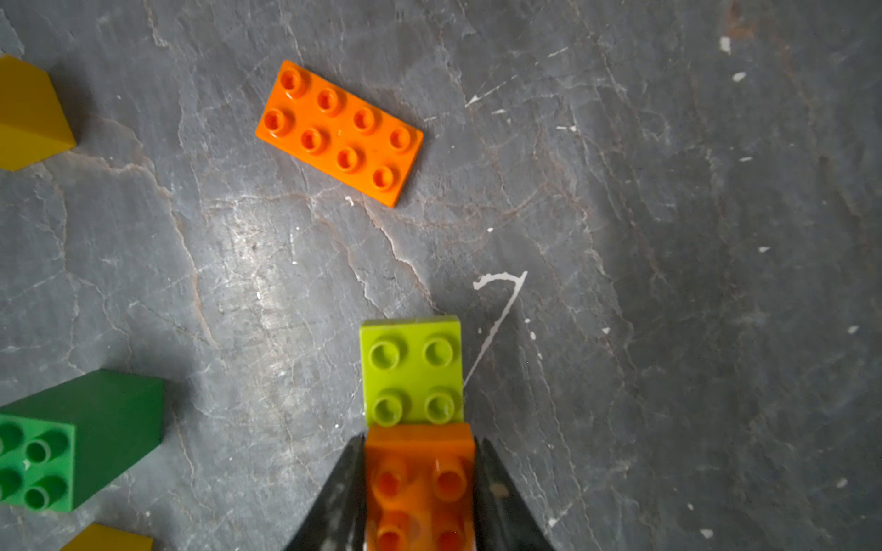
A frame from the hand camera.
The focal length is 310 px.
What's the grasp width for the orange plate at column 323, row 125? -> 3 cm
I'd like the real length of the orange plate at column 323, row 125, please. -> 6 cm
